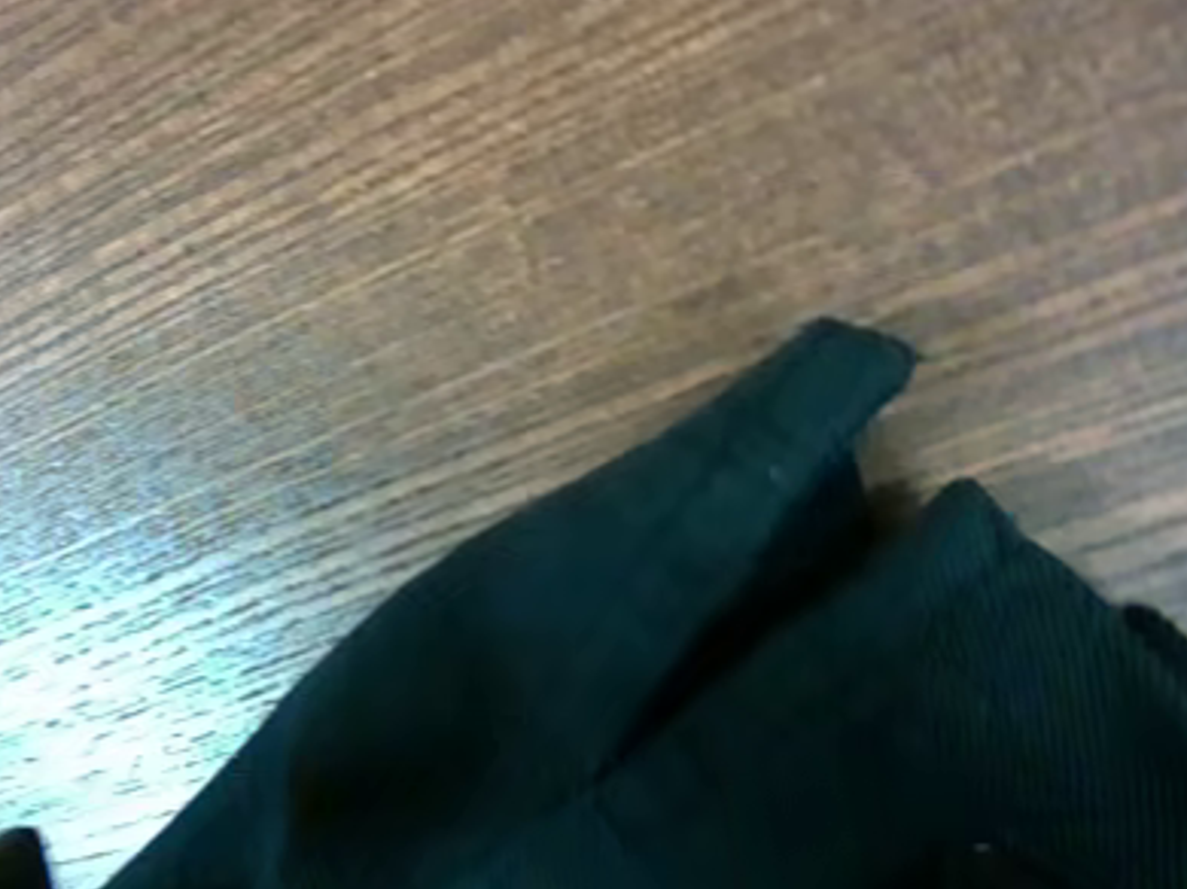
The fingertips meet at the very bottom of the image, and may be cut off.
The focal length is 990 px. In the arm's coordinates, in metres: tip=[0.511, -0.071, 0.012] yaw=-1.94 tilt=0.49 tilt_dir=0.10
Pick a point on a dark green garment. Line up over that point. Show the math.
Dark green garment: pixel (558, 847)
Going straight down, the gripper lands at: (544, 841)
Offset right in the picture: about 0.001 m
Offset up in the picture: about -0.001 m
Picture right, in the arm's axes = (cos(yaw), sin(yaw)) = (cos(-1.94), sin(-1.94)) = (-0.361, -0.933)
Picture up, in the arm's axes = (-sin(yaw), cos(yaw)) = (0.933, -0.361)
Move = offset right * picture right + offset up * picture up = 0.001 * (-0.361, -0.933) + (-0.001) * (0.933, -0.361) = (-0.001, -0.001) m
Target = tip + move = (0.511, -0.071) + (-0.001, -0.001) = (0.510, -0.072) m
Distance to move = sqrt((-0.001)^2 + (-0.001)^2) = 0.001 m
Lined up already (within 0.02 m)? 0.001 < 0.02, so yes
